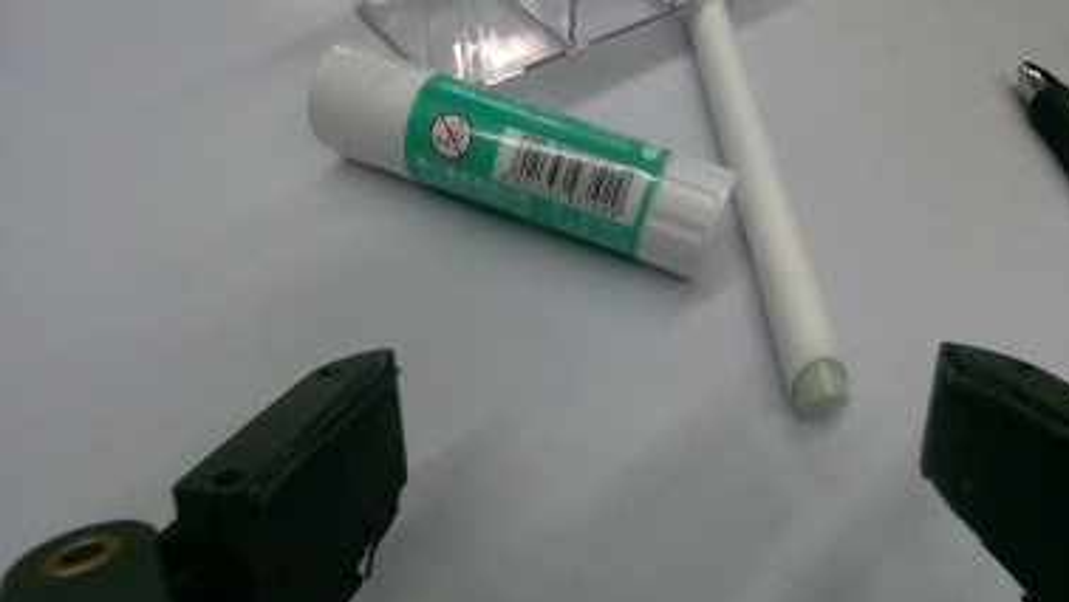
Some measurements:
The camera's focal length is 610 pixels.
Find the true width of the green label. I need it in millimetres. 23 mm
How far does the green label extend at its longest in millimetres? 56 mm
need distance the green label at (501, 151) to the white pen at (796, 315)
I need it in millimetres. 72 mm
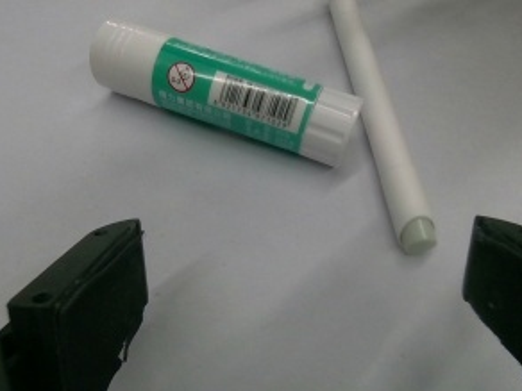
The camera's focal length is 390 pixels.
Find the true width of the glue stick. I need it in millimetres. 23 mm
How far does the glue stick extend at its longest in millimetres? 95 mm
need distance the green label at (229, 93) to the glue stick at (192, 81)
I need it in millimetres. 14 mm
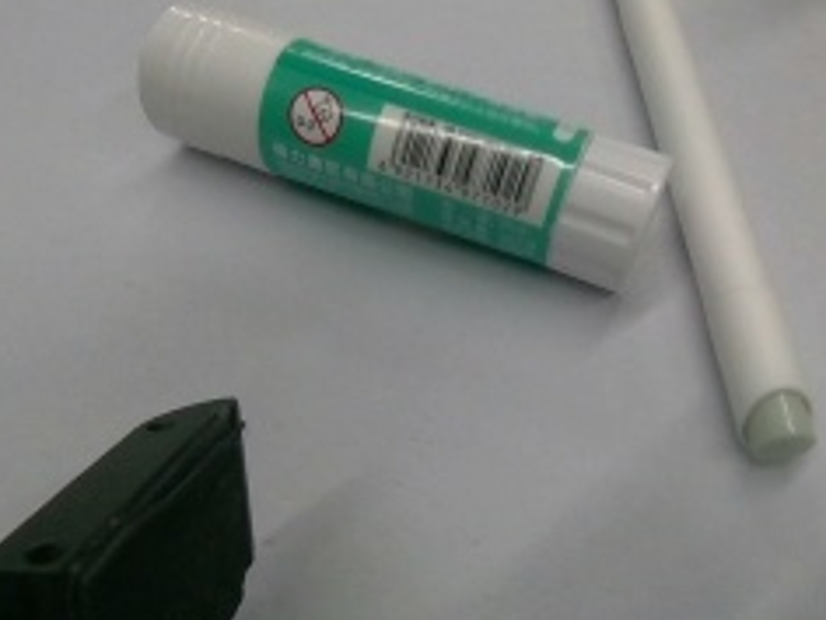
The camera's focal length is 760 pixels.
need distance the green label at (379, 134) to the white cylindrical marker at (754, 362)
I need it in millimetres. 74 mm
